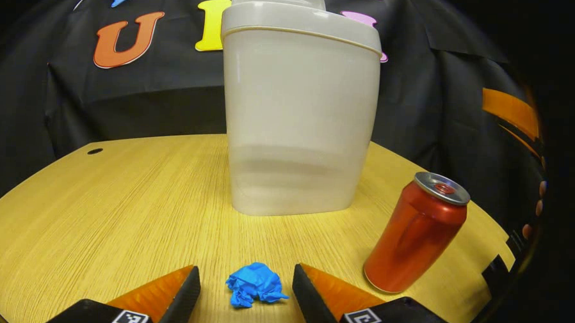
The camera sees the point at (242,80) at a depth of 7.0 inches.
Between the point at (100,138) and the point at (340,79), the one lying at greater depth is the point at (100,138).
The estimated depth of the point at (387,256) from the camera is 5.3 inches.
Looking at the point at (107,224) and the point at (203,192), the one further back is the point at (203,192).
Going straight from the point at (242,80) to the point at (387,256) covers 8.4 inches.
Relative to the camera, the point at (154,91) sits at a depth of 20.3 inches.
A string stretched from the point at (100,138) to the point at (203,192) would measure 23.7 inches.
